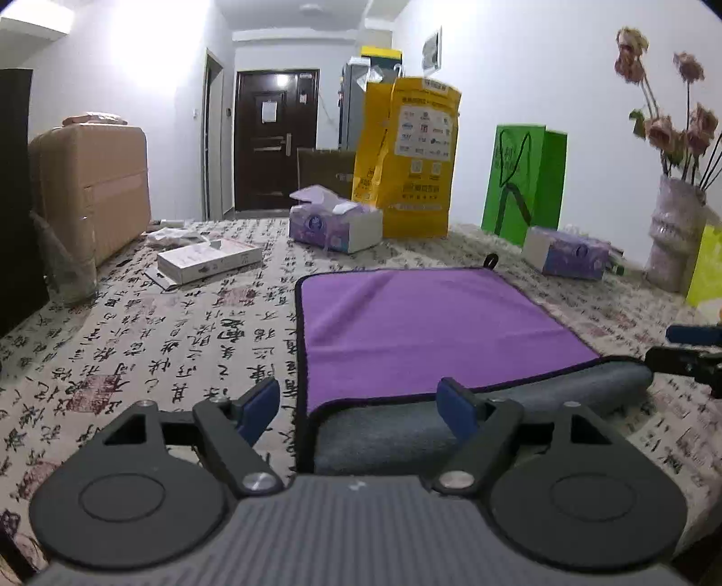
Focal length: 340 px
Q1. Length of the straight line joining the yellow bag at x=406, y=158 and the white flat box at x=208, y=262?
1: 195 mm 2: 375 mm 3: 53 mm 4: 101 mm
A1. 2

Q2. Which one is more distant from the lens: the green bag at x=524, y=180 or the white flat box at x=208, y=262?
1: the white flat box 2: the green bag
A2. 2

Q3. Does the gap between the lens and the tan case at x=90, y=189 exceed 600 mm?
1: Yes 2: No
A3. 2

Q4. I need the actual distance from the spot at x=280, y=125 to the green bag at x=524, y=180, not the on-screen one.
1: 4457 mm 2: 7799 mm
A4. 1

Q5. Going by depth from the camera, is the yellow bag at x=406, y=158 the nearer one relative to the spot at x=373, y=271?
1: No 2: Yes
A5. 1

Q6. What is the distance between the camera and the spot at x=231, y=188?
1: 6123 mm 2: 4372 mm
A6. 2

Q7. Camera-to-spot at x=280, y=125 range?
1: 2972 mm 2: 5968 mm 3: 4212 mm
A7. 3

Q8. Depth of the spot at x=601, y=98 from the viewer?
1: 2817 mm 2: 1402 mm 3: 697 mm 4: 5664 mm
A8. 3

